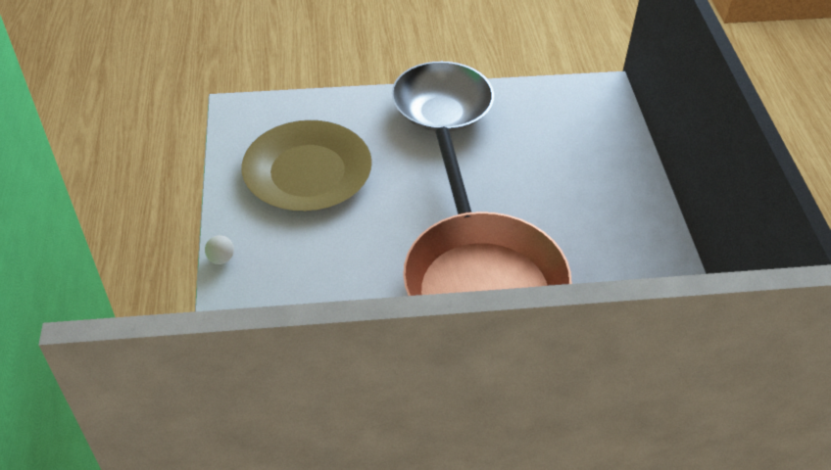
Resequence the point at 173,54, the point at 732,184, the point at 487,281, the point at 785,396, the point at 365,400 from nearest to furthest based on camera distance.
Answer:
the point at 365,400 < the point at 785,396 < the point at 732,184 < the point at 487,281 < the point at 173,54

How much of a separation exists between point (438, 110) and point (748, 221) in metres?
0.592

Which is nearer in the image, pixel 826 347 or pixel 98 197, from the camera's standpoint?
pixel 826 347

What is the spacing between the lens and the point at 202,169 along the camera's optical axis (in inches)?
108.87

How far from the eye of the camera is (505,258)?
140.0cm

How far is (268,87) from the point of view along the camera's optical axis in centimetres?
302.0

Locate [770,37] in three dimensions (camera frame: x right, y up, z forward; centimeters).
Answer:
(123.7, 68.7, 324.0)

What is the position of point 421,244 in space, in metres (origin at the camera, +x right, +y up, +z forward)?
(0.009, -0.014, 1.374)

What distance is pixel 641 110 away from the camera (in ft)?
5.353

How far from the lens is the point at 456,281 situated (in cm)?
136.9

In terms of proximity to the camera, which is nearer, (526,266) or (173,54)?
(526,266)

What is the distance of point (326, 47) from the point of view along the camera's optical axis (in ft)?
10.382

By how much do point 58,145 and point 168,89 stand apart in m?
0.391

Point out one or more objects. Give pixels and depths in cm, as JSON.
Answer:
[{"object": "bowl", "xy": [442, 95], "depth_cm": 164.7}]

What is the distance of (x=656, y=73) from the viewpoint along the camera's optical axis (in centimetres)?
154.6

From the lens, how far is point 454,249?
55.55 inches

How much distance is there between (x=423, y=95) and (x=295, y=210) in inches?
13.99

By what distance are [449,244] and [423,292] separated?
95 mm
